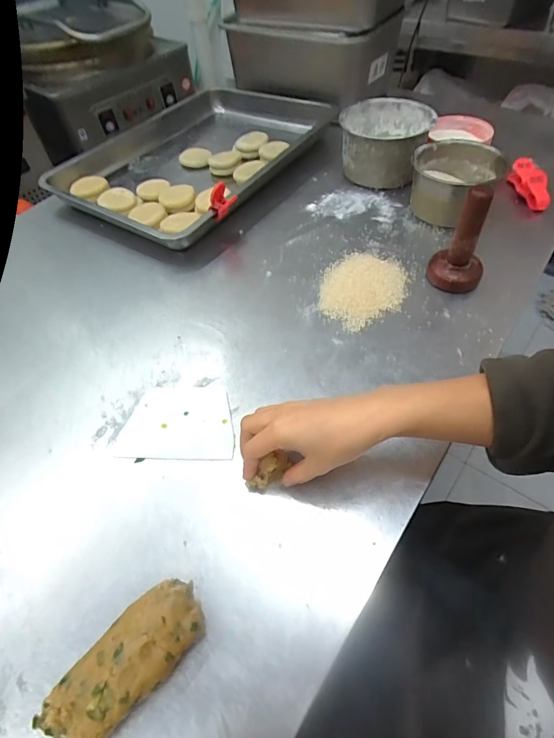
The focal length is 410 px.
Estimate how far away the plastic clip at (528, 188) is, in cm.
64.5
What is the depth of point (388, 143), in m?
0.65
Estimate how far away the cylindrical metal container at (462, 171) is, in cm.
62.2
